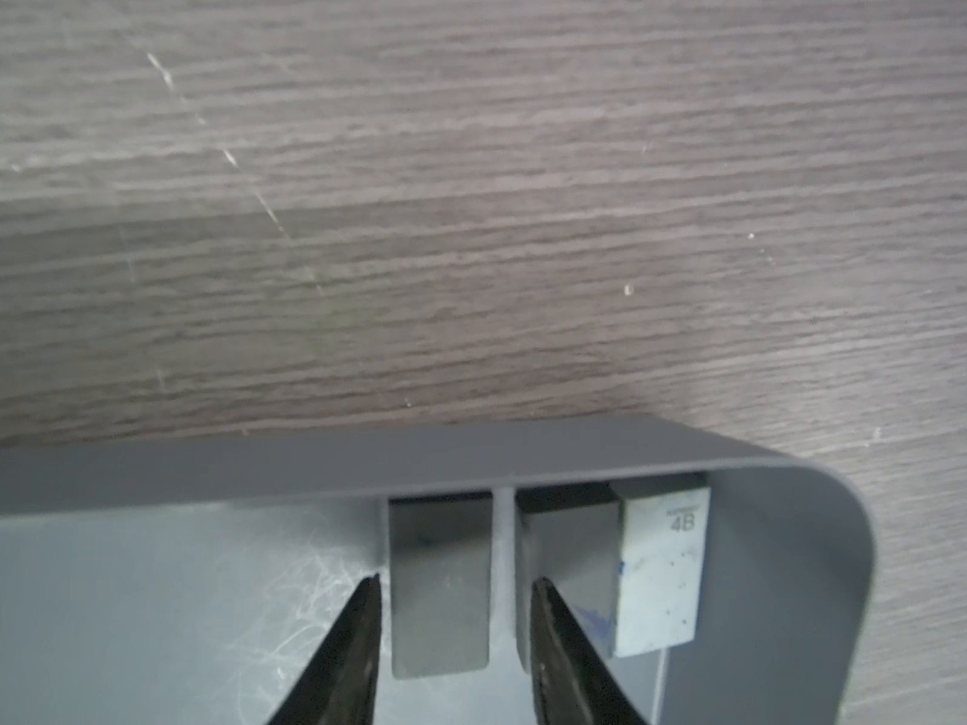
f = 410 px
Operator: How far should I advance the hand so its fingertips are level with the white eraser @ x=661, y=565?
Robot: 1.0 cm.
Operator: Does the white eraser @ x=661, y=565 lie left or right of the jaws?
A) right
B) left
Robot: A
